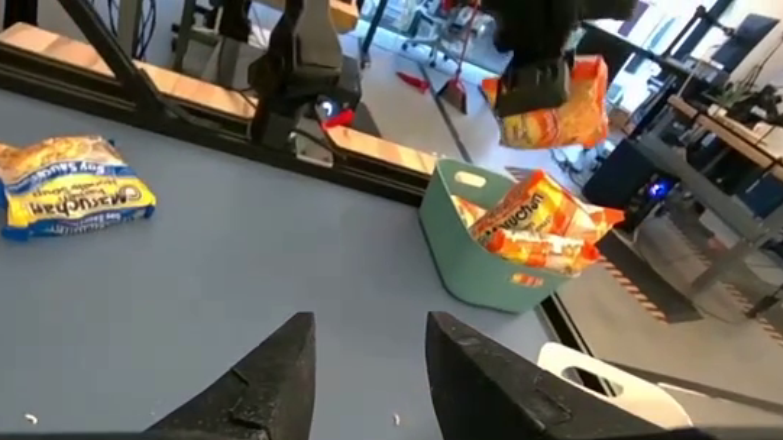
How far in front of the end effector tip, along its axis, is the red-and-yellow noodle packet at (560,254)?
Approximately 344mm.
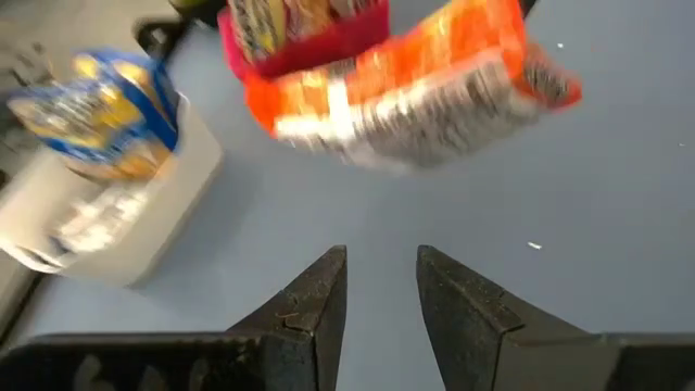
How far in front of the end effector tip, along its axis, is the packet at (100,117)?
Approximately 203mm.
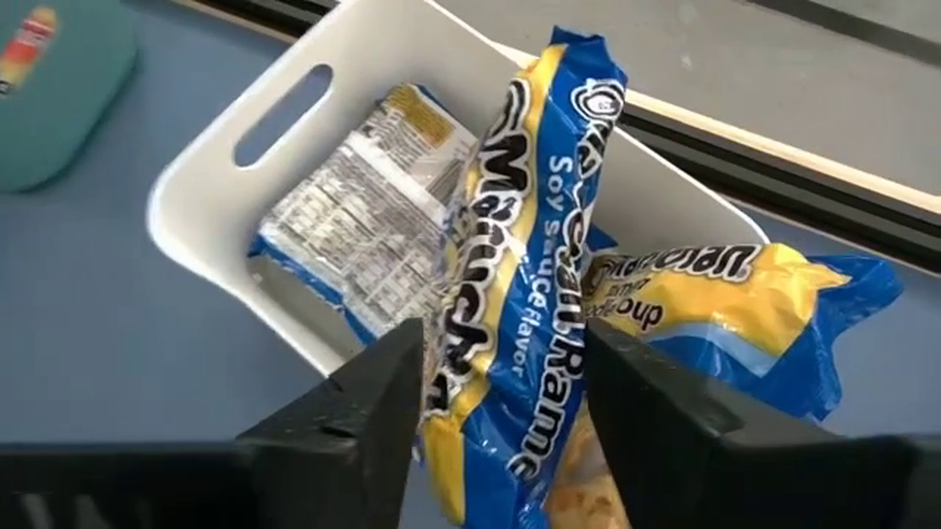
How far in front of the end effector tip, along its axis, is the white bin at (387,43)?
Approximately 131mm.
